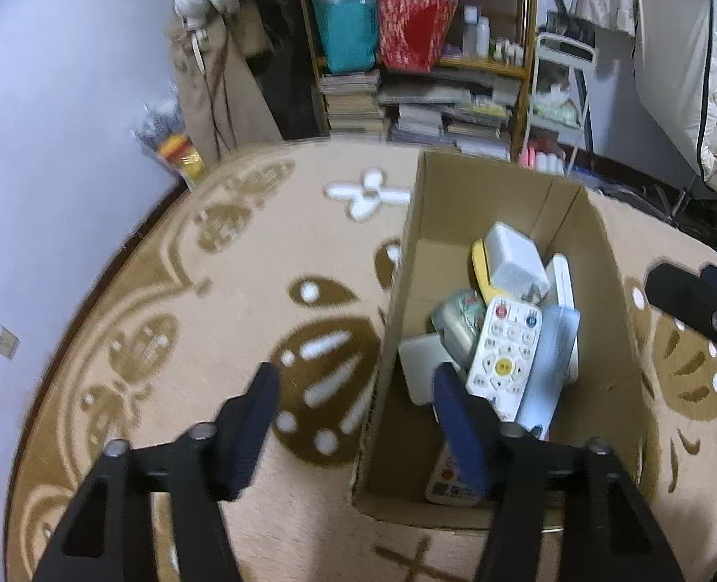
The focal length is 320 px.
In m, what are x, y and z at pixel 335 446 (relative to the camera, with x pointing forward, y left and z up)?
(0.212, 0.017, -0.115)

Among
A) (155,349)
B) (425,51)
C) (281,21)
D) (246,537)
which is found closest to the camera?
(246,537)

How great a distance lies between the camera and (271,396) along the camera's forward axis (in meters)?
0.099

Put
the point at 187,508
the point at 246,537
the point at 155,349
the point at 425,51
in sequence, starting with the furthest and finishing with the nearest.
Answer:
the point at 425,51 → the point at 155,349 → the point at 246,537 → the point at 187,508

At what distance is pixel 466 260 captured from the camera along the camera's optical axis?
290 mm

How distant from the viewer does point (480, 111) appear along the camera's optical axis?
843 mm

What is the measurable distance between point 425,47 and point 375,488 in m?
0.937

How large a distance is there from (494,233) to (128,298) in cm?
42.8

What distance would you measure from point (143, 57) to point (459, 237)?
4.045ft

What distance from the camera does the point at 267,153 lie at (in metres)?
0.481

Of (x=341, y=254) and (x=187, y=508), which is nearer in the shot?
(x=187, y=508)

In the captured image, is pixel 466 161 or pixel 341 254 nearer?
pixel 466 161

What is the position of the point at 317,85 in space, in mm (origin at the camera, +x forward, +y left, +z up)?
(884, 137, 684)

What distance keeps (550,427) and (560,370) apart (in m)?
0.066

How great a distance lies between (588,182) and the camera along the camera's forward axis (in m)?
0.992

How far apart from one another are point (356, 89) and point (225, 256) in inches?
31.90

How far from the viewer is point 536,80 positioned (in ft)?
2.347

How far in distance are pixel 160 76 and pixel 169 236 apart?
0.944 meters

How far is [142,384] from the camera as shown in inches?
9.99

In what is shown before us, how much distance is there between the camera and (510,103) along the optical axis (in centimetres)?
81.8

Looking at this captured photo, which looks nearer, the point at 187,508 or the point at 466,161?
the point at 187,508

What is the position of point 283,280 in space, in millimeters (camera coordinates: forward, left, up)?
(302, 73, 11)

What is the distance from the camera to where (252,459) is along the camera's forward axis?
7.6cm
